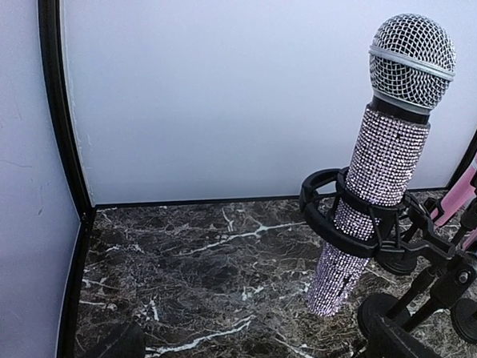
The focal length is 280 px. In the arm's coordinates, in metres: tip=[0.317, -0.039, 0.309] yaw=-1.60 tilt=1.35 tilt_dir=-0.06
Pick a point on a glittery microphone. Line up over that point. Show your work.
Glittery microphone: at (411, 50)
Where the gripper would land: below the picture
Offset right in the picture ≈ 0.064 m
Offset up in the picture ≈ 0.083 m
Picture right, in the arm's axes = (cos(yaw), sin(yaw)) = (cos(-1.60), sin(-1.60)) = (-0.029, -1.000)
Picture up, in the arm's axes = (-sin(yaw), cos(yaw)) = (1.000, -0.029)
Move = offset right * picture right + offset up * picture up = 0.064 * (-0.029, -1.000) + 0.083 * (1.000, -0.029) = (0.081, -0.066) m
New position = tip + move = (0.317, -0.039) + (0.081, -0.066) = (0.398, -0.105) m
Length of the move = sqrt(0.081^2 + (-0.066)^2) = 0.104 m
Lined up to begin with (within 0.02 m)? 0.104 >= 0.02, so no
